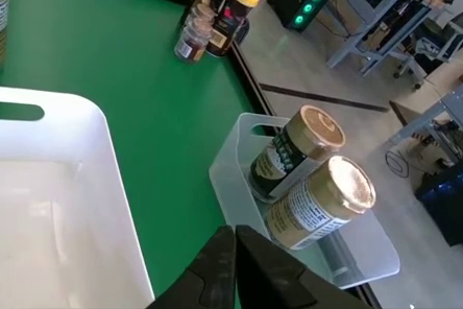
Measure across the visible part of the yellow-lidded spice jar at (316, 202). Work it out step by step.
Actual size ≈ 5.5 cm
Edge pixels: (301, 181), (335, 229)
Apparent size = √((335 - 301)² + (229 - 181)²) = 59 px
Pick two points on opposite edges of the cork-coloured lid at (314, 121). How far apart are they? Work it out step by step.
Actual size ≈ 5.6 cm
Edge pixels: (301, 108), (340, 147)
Apparent size = √((340 - 301)² + (147 - 108)²) = 55 px
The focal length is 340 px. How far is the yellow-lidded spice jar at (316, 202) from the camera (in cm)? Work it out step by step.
Distance = focal length · actual size / apparent size = 340 · 5.5 / 59 = 31.7 cm
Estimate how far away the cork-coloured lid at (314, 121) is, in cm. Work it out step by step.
Distance = focal length · actual size / apparent size = 340 · 5.6 / 55 = 34.6 cm
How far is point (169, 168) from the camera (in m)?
0.379
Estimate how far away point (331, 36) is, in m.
3.360
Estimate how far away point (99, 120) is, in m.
0.262
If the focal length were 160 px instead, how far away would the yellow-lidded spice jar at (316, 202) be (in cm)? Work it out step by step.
Distance = focal length · actual size / apparent size = 160 · 5.5 / 59 = 14.9 cm
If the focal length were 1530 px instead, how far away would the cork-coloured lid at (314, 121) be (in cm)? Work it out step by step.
Distance = focal length · actual size / apparent size = 1530 · 5.6 / 55 = 155.8 cm
